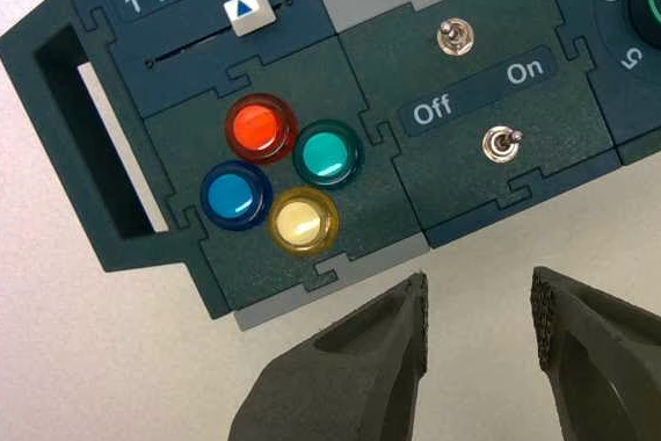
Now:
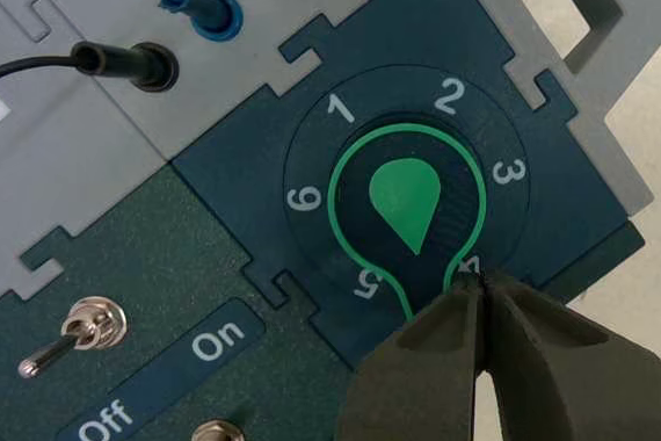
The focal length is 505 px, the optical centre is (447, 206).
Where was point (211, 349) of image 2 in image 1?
[518, 76]
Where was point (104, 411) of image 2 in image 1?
[436, 99]
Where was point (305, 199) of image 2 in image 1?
out of view
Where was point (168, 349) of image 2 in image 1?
[492, 68]
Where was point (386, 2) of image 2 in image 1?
out of view
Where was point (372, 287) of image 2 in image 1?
[634, 61]
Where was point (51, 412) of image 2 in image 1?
[403, 91]
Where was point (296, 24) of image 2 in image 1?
out of view
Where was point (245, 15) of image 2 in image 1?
out of view
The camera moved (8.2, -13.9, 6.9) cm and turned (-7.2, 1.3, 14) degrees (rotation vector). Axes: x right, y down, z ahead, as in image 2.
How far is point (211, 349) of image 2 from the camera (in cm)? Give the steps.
In image 1: (518, 76)
Lens distortion: small
Corrected for the turn = (518, 76) rotated by (7.2, -1.3, -14) degrees = (466, -6)
Parallax in y = -6 - 349 = -355 px
Pixels from centre = -6 - 206 = -212 px
Depth = (focal length · move down - pixels from centre · move ahead) / parallax = (505 · (-13.9) - (-212) · 6.9) / (-355) = (-7019.5 - (-1462.8)) / (-355) = -5556.7 / (-355) = 15.7 cm
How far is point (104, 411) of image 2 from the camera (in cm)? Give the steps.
In image 1: (436, 99)
Lens distortion: small
Corrected for the turn = (436, 99) rotated by (7.2, -1.3, -14) degrees = (390, 39)
Parallax in y = 39 - 411 = -372 px
Pixels from centre = 39 - 206 = -167 px
Depth = (focal length · move down - pixels from centre · move ahead) / parallax = (505 · (-13.9) - (-167) · 6.9) / (-372) = (-7019.5 - (-1152.3)) / (-372) = -5867.2 / (-372) = 15.8 cm
